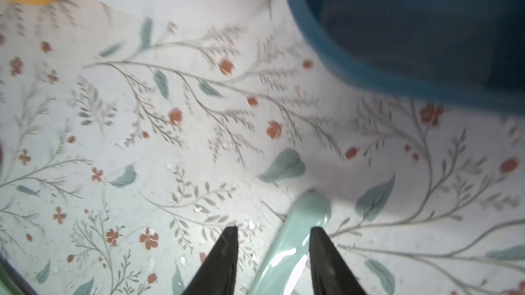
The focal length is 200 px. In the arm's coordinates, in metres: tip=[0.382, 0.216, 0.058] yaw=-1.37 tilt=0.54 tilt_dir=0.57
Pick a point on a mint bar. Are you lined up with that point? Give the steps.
Mint bar: at (288, 245)
Where the gripper would land: (287, 207)
Error right in the image ≈ 0.001 m
Error up in the image ≈ -0.024 m
Image right, in the arm's axes = (cos(yaw), sin(yaw)) = (cos(-1.37), sin(-1.37)) = (0.199, -0.980)
Image up, in the arm's axes = (-sin(yaw), cos(yaw)) = (0.980, 0.199)
Move = error right × image right + error up × image up = 0.001 × (0.199, -0.980) + (-0.024) × (0.980, 0.199) = (-0.023, -0.006) m
New position = tip + move = (0.382, 0.216) + (-0.023, -0.006) = (0.359, 0.210) m
Length of the move = √((-0.023)² + (-0.006)²) = 0.024 m
Lined up (within 0.02 m)? 0.024 ≥ 0.02, so no
